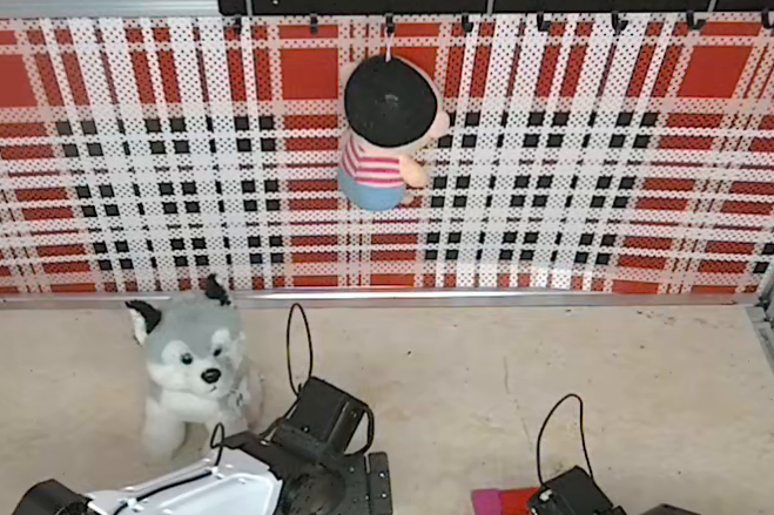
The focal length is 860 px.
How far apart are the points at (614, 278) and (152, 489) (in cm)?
89.6
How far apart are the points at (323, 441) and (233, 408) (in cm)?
25.0
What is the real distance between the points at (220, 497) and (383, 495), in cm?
29.3
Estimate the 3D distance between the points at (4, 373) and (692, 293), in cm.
99.2
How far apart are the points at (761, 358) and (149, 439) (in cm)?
83.1
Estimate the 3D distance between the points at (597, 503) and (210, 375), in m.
0.43
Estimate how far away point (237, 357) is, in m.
0.98
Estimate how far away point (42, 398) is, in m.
1.14
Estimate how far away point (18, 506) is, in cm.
53.7
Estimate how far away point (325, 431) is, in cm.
77.3
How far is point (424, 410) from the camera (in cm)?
111.7
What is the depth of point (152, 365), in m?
0.94
